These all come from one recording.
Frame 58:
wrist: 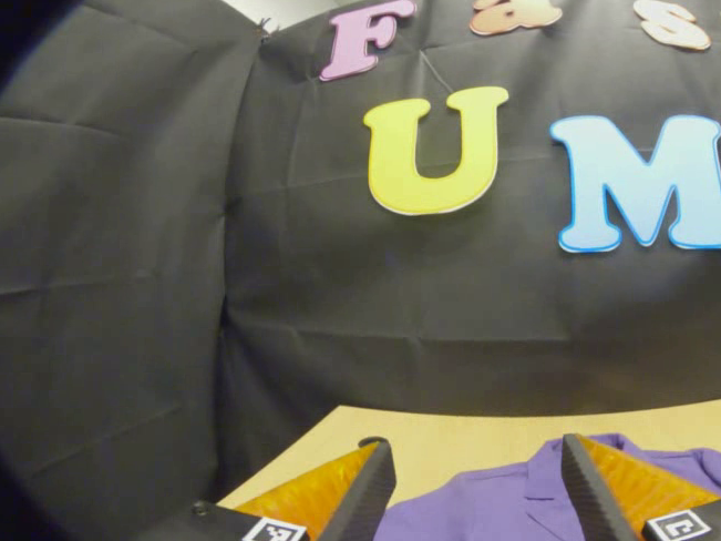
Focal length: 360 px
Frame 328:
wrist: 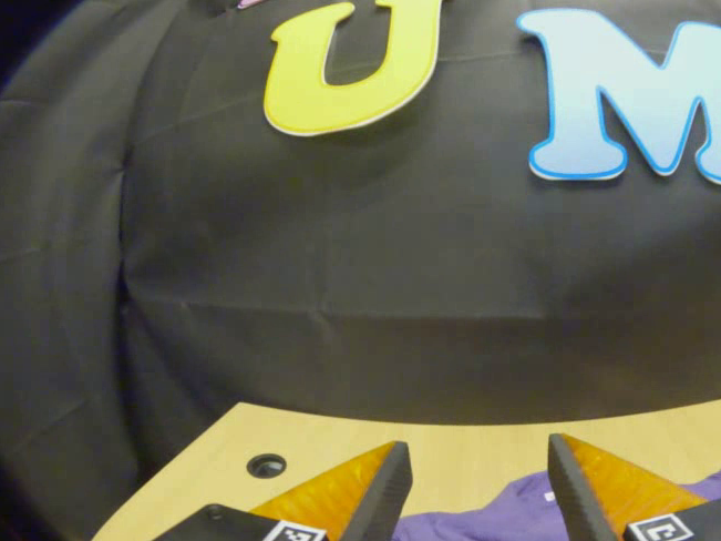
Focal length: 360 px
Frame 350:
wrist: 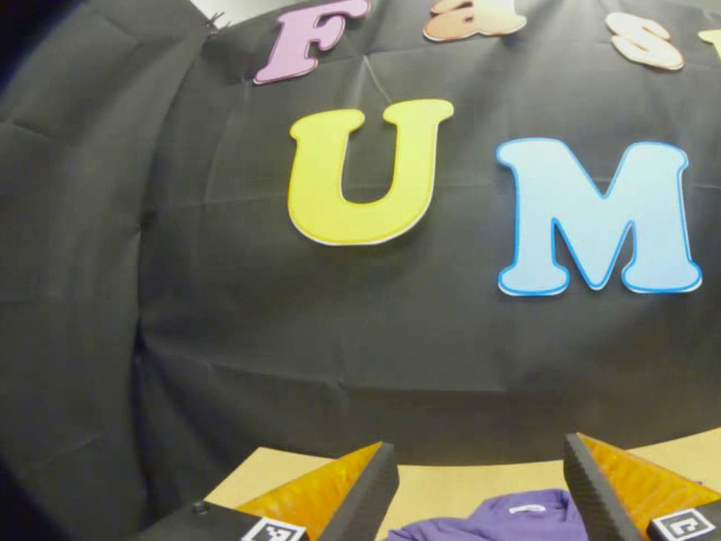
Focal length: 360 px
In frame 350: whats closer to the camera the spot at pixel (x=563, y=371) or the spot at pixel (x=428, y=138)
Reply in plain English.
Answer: The spot at pixel (x=563, y=371) is closer to the camera.
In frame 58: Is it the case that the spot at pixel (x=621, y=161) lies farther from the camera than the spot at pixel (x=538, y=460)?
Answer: Yes
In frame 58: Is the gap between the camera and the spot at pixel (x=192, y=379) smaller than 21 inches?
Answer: No
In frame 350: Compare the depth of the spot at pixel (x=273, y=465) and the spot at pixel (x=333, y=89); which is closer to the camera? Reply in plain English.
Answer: I'd say the spot at pixel (x=273, y=465).
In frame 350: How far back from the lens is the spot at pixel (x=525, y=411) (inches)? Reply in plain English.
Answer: The depth is 22.0 inches.
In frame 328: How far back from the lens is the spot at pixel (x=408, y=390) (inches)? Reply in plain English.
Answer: 20.2 inches or so.
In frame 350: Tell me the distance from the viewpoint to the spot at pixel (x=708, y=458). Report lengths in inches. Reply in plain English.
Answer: 12.7 inches, roughly.
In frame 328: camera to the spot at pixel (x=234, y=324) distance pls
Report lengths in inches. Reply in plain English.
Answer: Maybe 25.0 inches.
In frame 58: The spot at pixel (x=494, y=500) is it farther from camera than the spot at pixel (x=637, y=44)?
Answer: No
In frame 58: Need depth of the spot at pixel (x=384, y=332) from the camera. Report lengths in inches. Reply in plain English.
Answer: Looks like 32.0 inches.
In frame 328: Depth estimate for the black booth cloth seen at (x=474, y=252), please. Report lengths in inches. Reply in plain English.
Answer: Depth: 17.2 inches.
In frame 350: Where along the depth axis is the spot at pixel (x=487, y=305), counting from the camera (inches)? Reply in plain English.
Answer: Its depth is about 23.3 inches.
